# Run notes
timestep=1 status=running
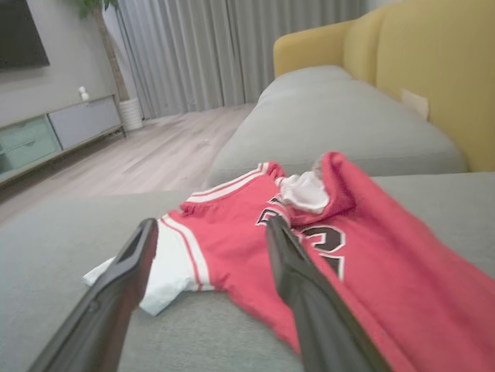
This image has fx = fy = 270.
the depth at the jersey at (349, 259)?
0.24 metres

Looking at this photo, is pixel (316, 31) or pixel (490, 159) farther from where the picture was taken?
Pixel (316, 31)

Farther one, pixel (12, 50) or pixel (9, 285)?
Pixel (12, 50)

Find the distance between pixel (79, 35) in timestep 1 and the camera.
2.87 metres

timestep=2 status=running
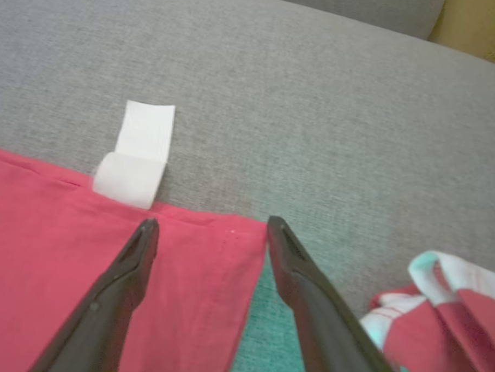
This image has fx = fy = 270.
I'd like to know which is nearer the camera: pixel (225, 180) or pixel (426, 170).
Pixel (225, 180)

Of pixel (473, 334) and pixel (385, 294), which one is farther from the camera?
Pixel (385, 294)

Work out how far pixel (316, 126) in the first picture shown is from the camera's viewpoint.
0.76 metres

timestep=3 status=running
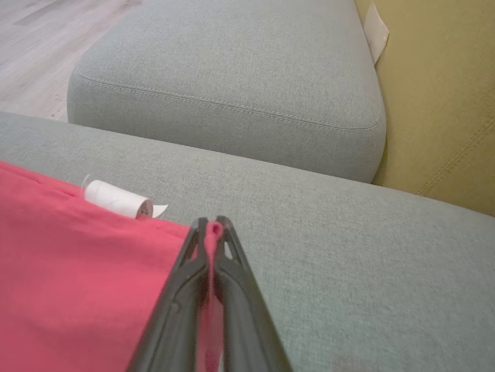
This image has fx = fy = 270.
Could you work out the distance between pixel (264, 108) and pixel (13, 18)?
1.77 metres

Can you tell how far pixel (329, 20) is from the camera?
0.65 metres

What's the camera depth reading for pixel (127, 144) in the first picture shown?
2.72 metres

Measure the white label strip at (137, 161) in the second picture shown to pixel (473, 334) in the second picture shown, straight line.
0.14 metres

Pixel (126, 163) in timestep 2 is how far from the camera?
0.12 metres

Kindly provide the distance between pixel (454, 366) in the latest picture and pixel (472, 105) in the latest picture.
0.30 metres

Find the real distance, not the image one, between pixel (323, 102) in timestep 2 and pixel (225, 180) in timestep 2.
0.08 metres

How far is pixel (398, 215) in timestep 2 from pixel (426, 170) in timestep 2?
0.04 metres

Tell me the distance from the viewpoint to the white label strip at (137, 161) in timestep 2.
0.12 metres

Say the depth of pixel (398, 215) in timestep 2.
0.15 metres

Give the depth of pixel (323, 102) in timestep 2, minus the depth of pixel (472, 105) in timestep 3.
-0.18 metres

